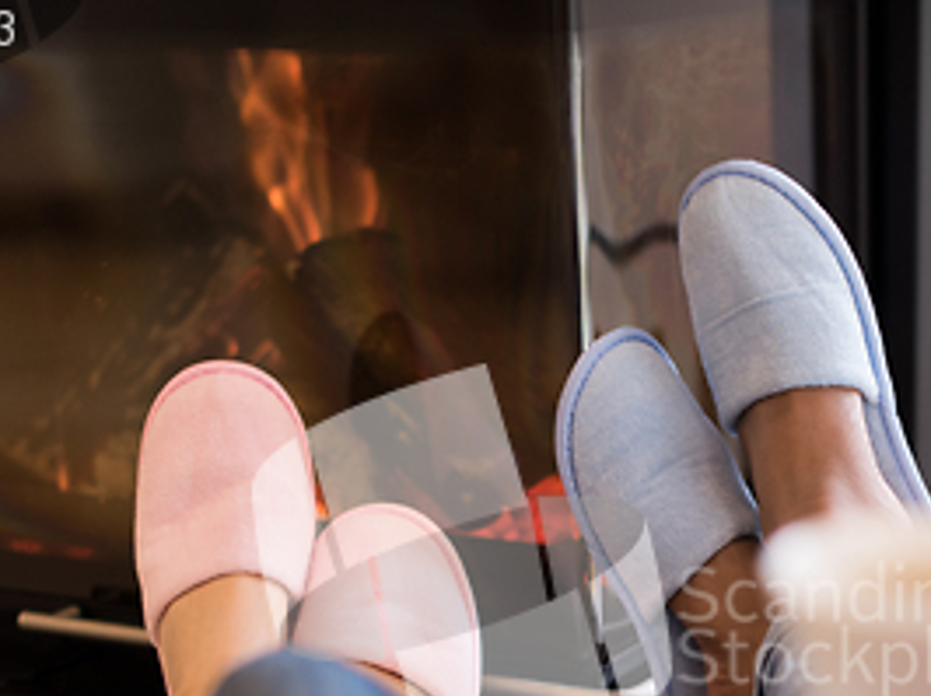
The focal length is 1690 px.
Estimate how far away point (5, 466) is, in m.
1.04
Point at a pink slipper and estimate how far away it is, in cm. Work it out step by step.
Location: (222, 487)
Edge pixels: (152, 641), (243, 365)
Size in pixels = sqrt((243 - 152)^2 + (641 - 365)^2) = 291 px
Actual size ≈ 15.4 cm
Distance from the camera = focal length * actual size / size in pixels = 1690 * 15.4 / 291 = 89.4 cm
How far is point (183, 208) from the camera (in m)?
0.95
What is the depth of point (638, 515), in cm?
83.2
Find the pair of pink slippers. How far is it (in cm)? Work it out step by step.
Location: (271, 533)
Edge pixels: (145, 421), (481, 680)
Size in pixels = sqrt((481 - 145)^2 + (680 - 421)^2) = 424 px
Actual size ≈ 22.3 cm
Distance from the camera = focal length * actual size / size in pixels = 1690 * 22.3 / 424 = 88.9 cm
